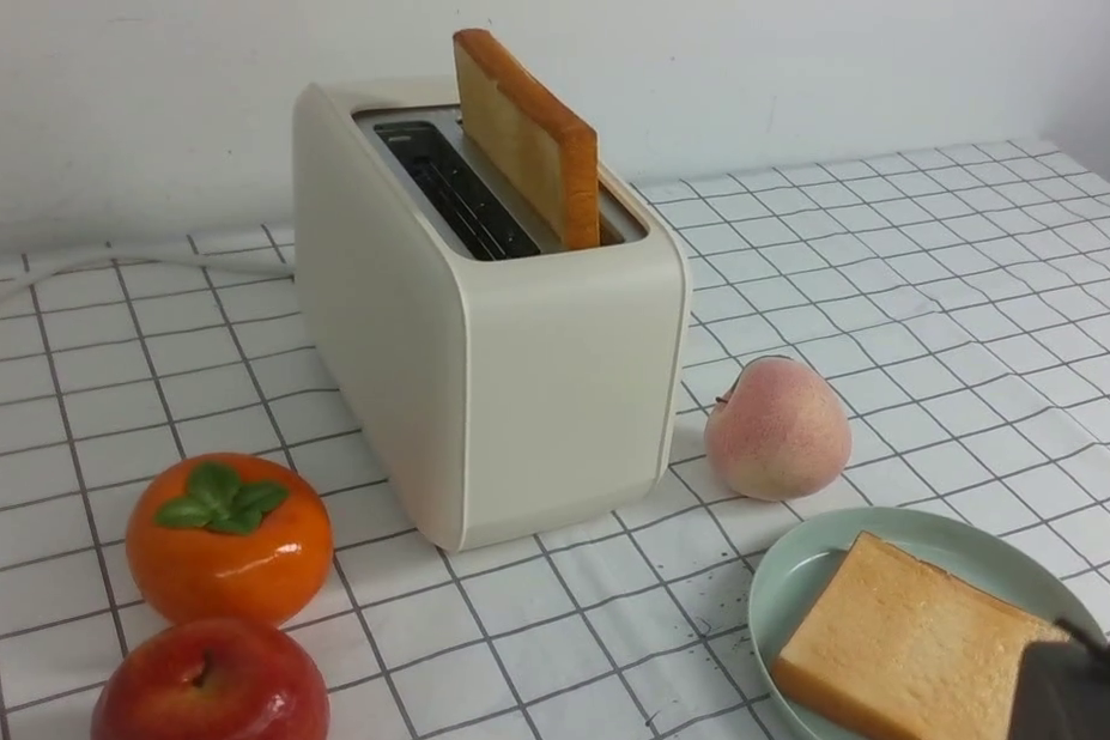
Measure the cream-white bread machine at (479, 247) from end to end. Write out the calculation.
True span ≈ 24.4 cm
Endpoints: (419, 79), (578, 520)
Span in pixels = √((578 - 419)² + (520 - 79)²) = 469 px
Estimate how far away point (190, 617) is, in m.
0.45
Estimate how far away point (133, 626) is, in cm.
47.7
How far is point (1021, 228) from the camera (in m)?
0.96
